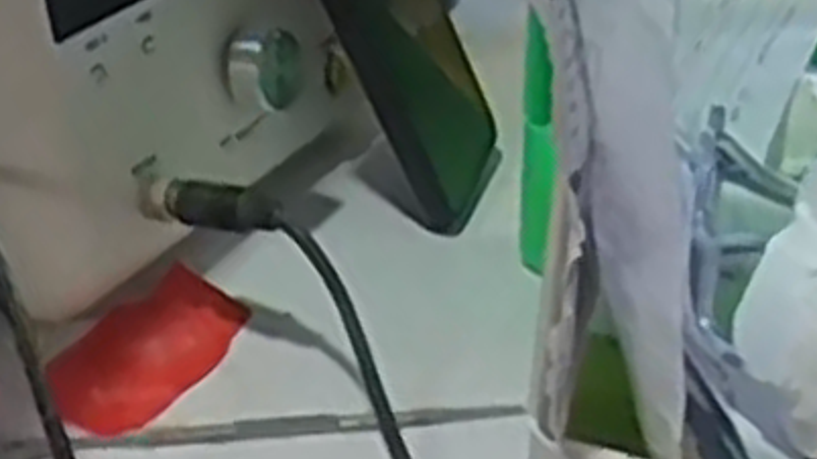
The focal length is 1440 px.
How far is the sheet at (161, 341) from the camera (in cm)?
46.1
